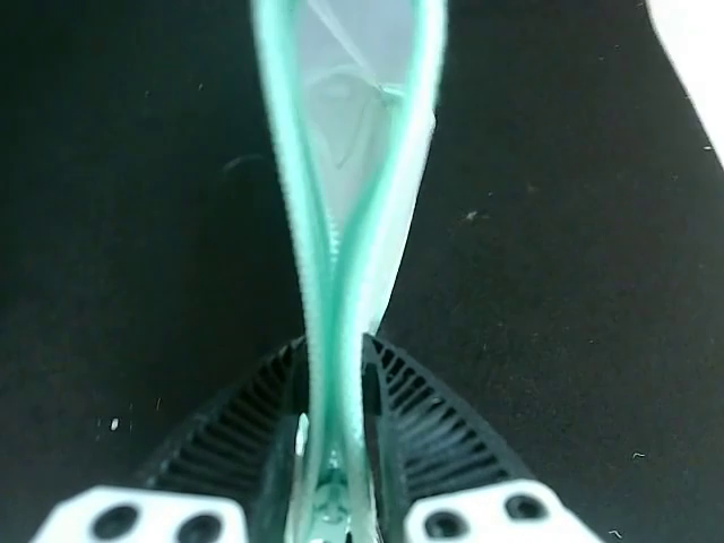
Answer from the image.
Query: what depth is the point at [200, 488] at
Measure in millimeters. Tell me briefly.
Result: The z-distance from the camera to the point at [200, 488] is 81 millimeters.
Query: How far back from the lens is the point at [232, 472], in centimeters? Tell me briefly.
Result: In this image, the depth of the point at [232, 472] is roughly 8.5 centimeters.
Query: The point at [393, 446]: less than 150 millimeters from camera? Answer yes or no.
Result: yes
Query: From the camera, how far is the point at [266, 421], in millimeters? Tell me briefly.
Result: Measured from the camera, the point at [266, 421] is 97 millimeters away.
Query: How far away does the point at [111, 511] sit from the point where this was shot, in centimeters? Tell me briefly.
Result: The point at [111, 511] lies at roughly 7.3 centimeters from the camera.
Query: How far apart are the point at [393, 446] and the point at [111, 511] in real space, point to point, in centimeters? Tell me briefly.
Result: distance from the point at [393, 446] to the point at [111, 511] is roughly 4.5 centimeters
